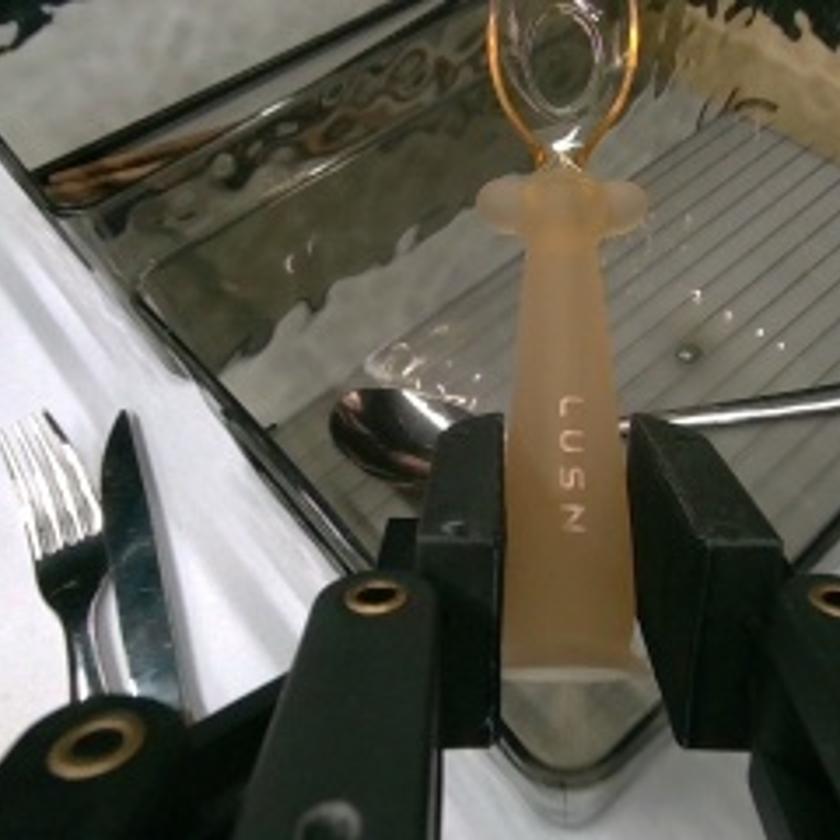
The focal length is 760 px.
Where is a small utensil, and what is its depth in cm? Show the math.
Location: (50, 481)
Edges: (36, 564), (104, 545)
Apparent span = √((104 − 36)² + (564 − 545)²) = 71 px
True span ≈ 2.2 cm
Depth = focal length × true span / apparent span = 760 × 2.2 / 71 = 23.5 cm
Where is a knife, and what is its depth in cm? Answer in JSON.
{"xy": [138, 575], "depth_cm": 21.8}
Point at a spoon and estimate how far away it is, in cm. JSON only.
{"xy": [390, 421], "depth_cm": 22.3}
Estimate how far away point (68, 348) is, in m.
0.278
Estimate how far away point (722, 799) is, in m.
0.177
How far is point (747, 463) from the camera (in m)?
0.224
